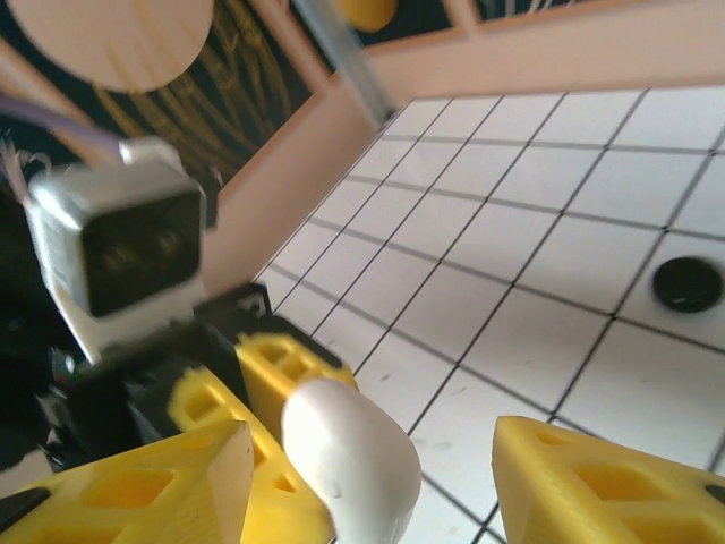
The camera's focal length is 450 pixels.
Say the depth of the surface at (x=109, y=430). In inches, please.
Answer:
6.0 in.
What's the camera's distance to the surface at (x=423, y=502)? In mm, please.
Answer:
366 mm.
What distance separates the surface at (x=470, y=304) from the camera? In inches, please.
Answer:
18.3 in.
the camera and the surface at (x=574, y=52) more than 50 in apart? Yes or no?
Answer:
No.
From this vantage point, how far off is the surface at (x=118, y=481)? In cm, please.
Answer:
7.0 cm.
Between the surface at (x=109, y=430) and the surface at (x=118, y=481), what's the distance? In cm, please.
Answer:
9.7 cm.
